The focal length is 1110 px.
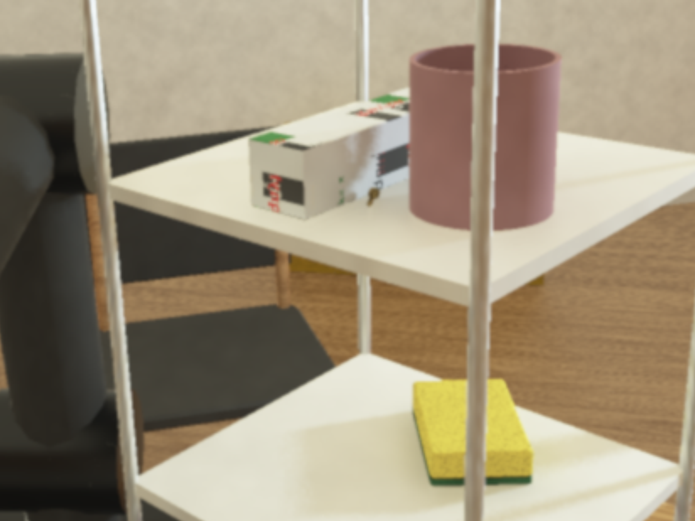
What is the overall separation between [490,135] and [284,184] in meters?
0.16

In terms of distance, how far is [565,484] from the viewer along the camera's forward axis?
792 millimetres

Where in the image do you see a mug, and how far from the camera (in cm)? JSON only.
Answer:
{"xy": [515, 140], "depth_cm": 59.6}

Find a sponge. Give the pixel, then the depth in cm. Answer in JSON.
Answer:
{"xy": [447, 434], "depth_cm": 80.2}

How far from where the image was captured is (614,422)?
2.84 metres

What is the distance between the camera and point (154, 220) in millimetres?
2221

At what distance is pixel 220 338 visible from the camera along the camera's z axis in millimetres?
2228

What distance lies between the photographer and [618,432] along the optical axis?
9.165 ft

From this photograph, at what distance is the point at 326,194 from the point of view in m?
0.64

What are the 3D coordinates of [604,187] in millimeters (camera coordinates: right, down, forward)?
(151, -43, 679)

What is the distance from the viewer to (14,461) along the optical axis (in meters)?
0.89

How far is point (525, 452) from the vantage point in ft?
2.57

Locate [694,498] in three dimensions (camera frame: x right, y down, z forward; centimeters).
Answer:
(74.5, 51.4, 253.7)
